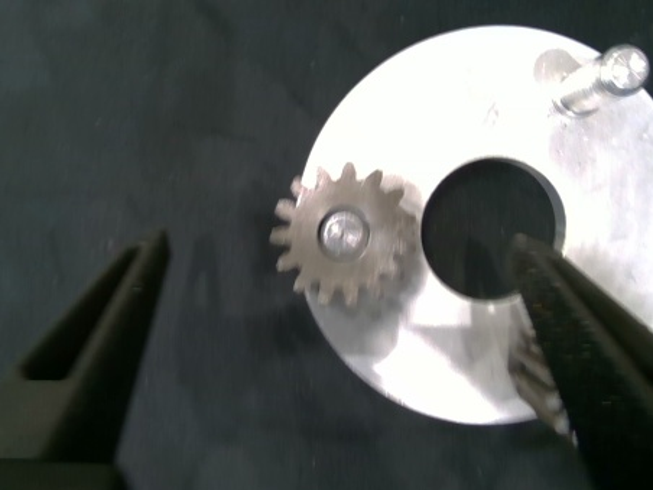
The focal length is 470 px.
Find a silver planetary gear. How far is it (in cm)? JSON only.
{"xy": [347, 236], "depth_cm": 15.2}
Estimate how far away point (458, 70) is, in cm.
15.8
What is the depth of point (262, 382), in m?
0.174
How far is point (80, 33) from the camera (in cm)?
16.3
